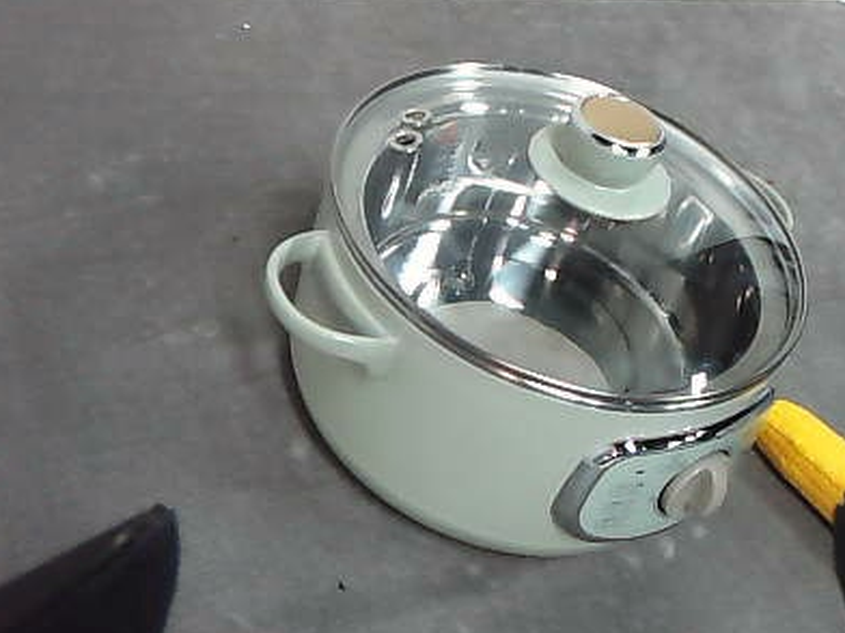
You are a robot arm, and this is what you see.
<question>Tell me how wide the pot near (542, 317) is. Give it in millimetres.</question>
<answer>219 millimetres wide.</answer>
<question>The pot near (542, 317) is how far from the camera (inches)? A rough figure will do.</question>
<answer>The depth is 24 inches.</answer>
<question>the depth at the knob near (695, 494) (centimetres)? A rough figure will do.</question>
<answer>Around 44 centimetres.</answer>
